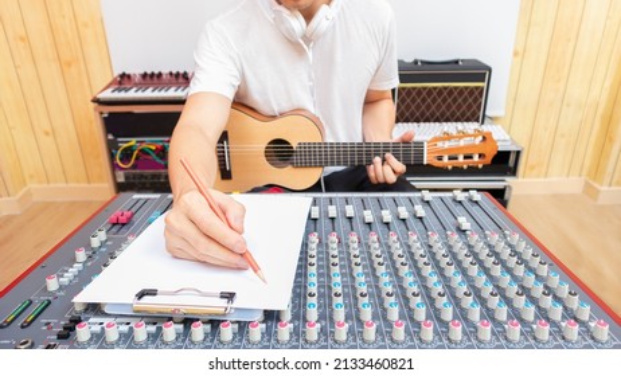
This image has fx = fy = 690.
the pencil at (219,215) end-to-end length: 18 cm
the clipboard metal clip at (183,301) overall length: 11 cm
